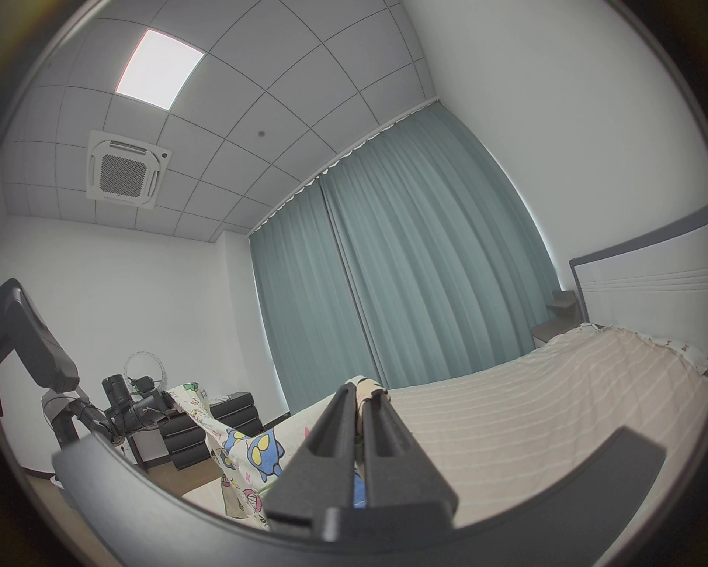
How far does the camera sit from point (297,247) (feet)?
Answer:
7.7 feet.
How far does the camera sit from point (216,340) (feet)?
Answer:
7.4 feet.
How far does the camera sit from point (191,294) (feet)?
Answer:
7.2 feet.
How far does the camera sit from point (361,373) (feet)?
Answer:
5.8 feet.
